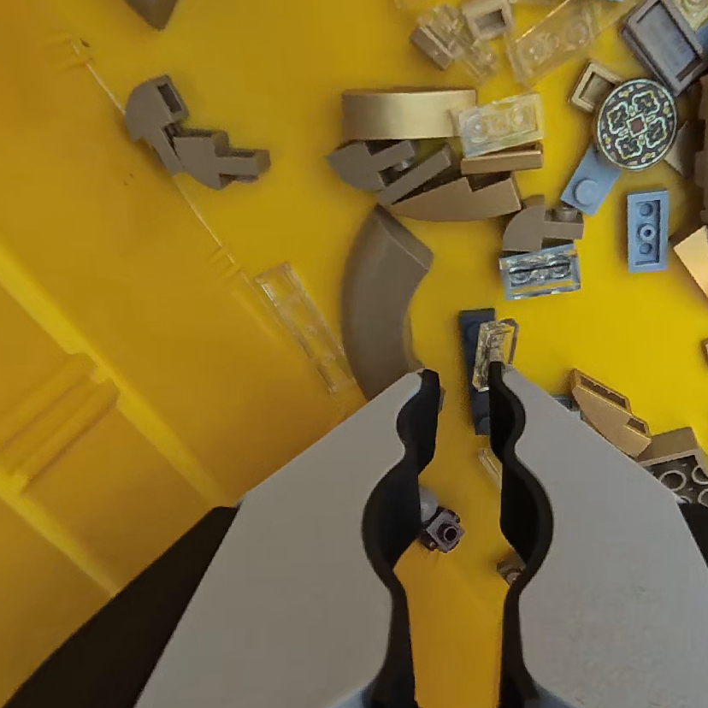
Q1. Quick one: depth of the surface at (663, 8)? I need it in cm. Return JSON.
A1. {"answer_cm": 11.9}

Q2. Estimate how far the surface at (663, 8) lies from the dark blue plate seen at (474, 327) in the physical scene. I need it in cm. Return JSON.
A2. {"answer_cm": 6.9}

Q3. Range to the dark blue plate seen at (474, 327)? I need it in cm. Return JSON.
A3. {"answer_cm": 15.4}

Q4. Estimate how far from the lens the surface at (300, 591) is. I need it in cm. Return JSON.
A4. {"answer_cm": 8.2}

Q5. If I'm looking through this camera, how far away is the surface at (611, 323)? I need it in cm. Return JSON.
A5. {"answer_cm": 14.9}

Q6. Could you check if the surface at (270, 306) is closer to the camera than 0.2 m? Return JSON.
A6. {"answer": true}

